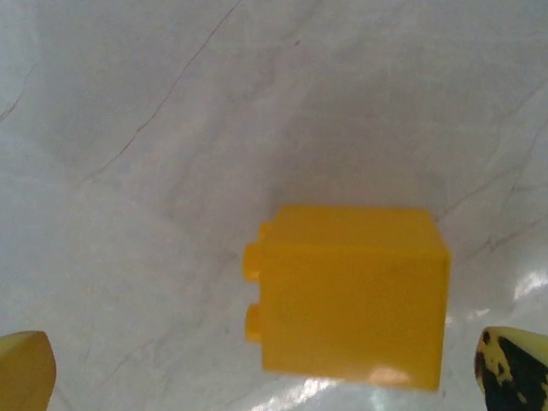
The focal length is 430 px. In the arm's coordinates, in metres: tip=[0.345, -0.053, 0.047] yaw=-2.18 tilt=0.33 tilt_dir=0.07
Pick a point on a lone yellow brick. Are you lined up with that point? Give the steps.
Lone yellow brick: pixel (353, 295)
Where the gripper would land: (265, 344)
Error right in the image ≈ 0.018 m
Error up in the image ≈ 0.014 m
Image right, in the arm's axes = (cos(yaw), sin(yaw)) = (cos(-2.18), sin(-2.18)) = (-0.572, -0.820)
Image up, in the arm's axes = (-sin(yaw), cos(yaw)) = (0.820, -0.572)
Move = error right · image right + error up · image up = 0.018 · (-0.572, -0.820) + 0.014 · (0.820, -0.572) = (0.001, -0.023) m
New position = tip + move = (0.345, -0.053) + (0.001, -0.023) = (0.346, -0.076) m
Length of the move = √(0.001² + (-0.023)²) = 0.023 m
Lined up (within 0.02 m)? 0.023 ≥ 0.02, so no
